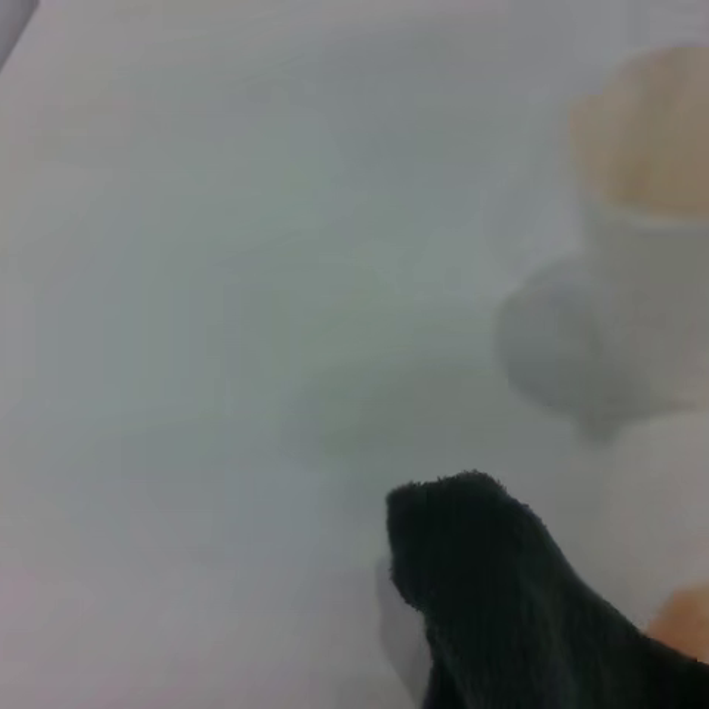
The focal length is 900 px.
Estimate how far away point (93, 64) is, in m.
0.508
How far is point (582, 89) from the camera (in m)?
0.373
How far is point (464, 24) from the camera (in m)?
0.429
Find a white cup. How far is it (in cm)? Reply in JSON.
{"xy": [674, 244], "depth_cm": 20.8}
